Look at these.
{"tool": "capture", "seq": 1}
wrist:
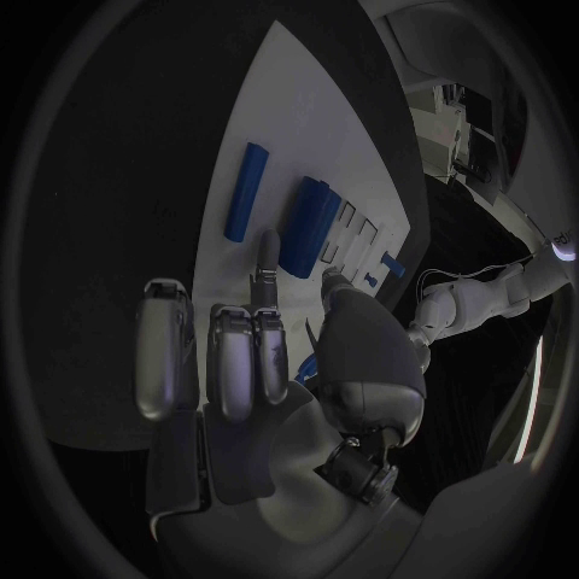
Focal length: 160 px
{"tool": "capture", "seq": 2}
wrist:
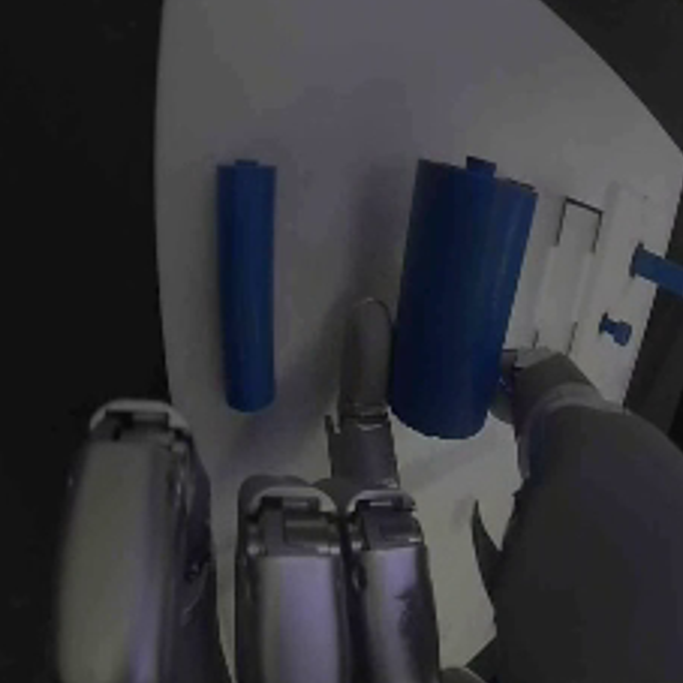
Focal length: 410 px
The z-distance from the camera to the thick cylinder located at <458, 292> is 0.101 m.
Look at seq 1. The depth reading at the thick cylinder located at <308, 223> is 0.111 m.
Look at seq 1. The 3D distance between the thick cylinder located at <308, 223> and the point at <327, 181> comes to 0.052 m.
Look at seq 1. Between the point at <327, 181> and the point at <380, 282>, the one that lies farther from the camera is the point at <380, 282>.
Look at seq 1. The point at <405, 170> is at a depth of 0.192 m.
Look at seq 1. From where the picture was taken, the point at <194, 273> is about 0.111 m away.
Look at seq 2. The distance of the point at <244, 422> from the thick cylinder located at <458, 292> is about 0.072 m.
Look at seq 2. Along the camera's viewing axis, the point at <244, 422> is 0.127 m out.
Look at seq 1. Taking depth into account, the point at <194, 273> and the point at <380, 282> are 0.358 m apart.
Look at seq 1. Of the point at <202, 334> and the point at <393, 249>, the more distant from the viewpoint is the point at <393, 249>.
